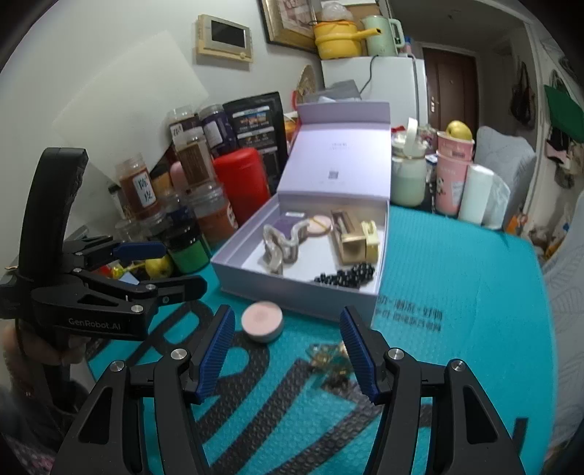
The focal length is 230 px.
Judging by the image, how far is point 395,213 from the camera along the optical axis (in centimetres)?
41.3

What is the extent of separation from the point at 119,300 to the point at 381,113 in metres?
0.553

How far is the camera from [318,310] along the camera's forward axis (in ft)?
0.860

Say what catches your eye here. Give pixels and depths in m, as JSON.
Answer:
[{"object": "open lavender box", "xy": [292, 298], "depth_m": 0.267}, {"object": "round pink compact", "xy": [262, 320], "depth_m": 0.252}, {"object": "small gold floral clip", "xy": [329, 360], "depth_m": 0.195}]

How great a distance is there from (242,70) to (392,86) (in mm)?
671

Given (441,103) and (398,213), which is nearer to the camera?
(398,213)

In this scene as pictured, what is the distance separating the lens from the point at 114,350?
0.248 metres

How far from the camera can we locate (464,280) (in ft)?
0.845

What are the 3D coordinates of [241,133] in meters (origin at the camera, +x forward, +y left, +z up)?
(0.464, 0.106, 0.268)

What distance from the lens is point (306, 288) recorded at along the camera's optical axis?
0.811 feet

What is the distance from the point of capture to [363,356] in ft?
0.257

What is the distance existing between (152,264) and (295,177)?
1.073 ft

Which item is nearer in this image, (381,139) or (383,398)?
(383,398)

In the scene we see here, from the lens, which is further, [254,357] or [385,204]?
[385,204]

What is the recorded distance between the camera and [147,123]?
339mm

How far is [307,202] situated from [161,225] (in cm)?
28.7

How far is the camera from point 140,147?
0.341 metres

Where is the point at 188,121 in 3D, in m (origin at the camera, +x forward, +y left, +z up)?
(0.377, 0.205, 0.265)
